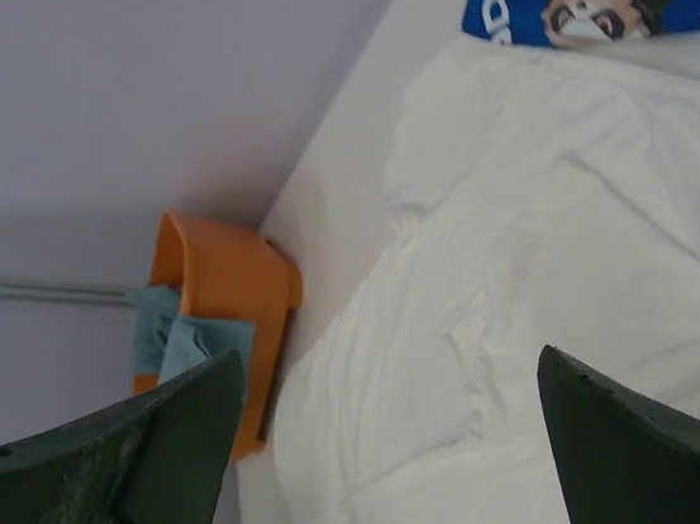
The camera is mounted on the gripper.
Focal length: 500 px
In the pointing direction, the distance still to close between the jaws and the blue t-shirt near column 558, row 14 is 28.8 centimetres.
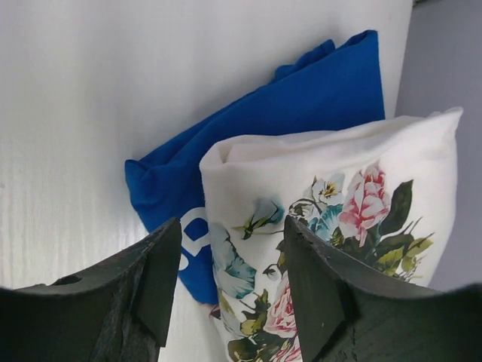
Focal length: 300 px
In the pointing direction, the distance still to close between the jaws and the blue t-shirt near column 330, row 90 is 10.8 centimetres.
